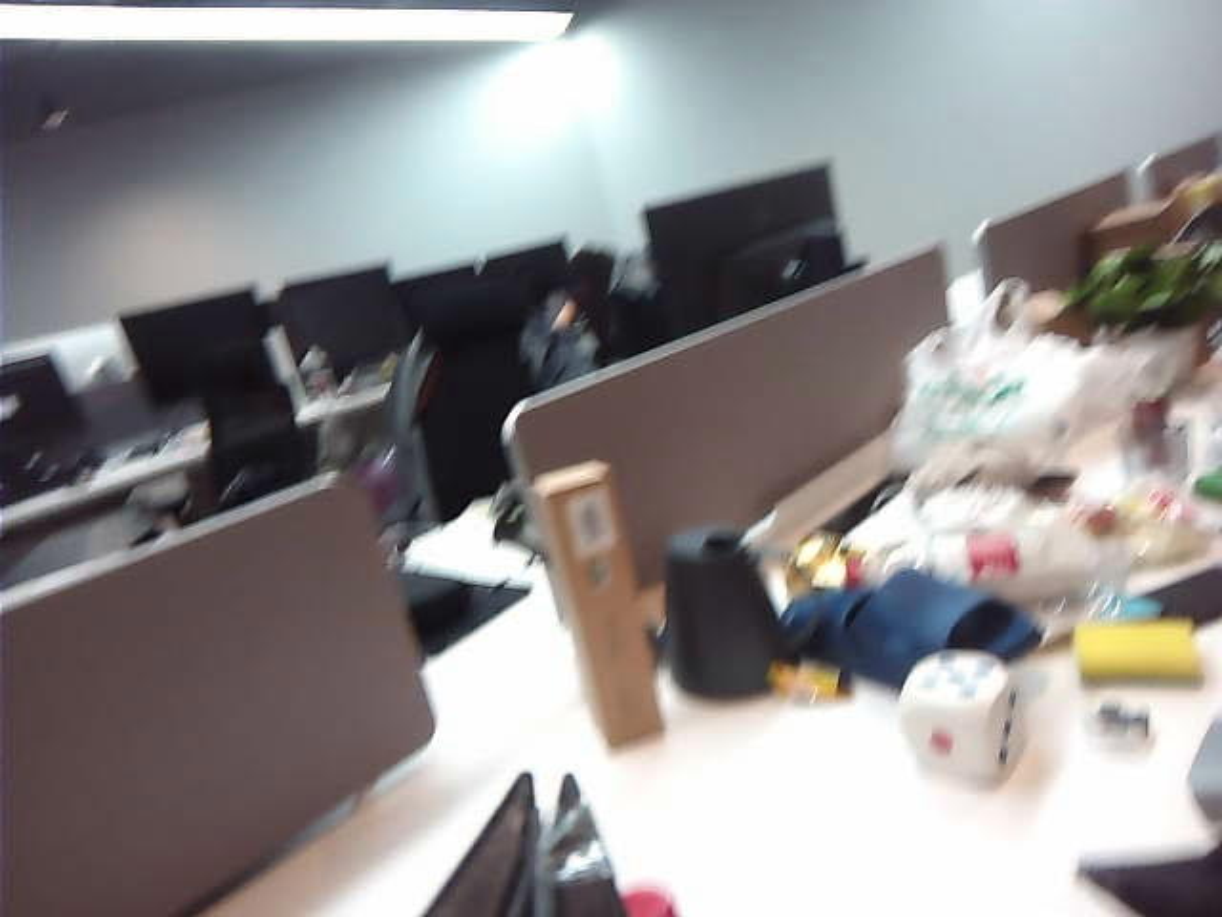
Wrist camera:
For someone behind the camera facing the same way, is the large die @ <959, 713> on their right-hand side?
yes
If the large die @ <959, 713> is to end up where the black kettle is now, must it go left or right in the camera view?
left
